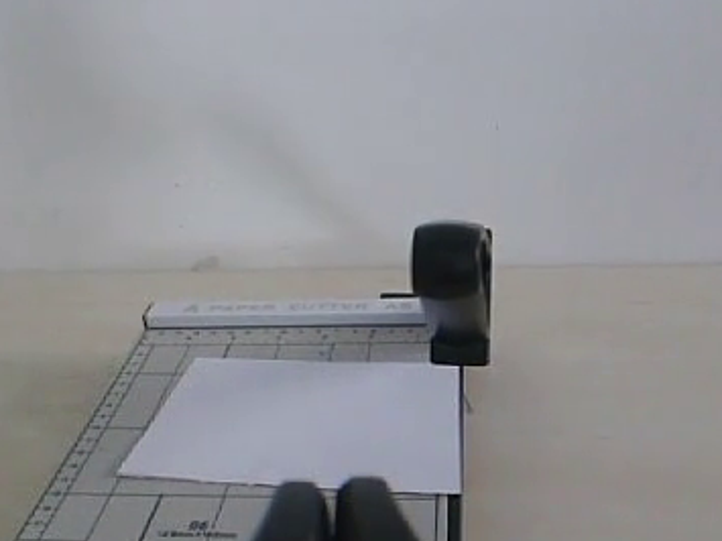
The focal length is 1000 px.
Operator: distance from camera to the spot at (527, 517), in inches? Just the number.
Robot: 17.7
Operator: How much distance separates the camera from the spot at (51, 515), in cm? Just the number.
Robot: 41.4
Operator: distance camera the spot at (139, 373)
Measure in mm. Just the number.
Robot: 516
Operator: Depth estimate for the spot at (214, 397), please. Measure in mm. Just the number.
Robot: 489
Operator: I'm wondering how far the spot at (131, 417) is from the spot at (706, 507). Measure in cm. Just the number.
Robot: 26.7
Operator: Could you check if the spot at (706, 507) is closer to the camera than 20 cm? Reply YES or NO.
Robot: NO
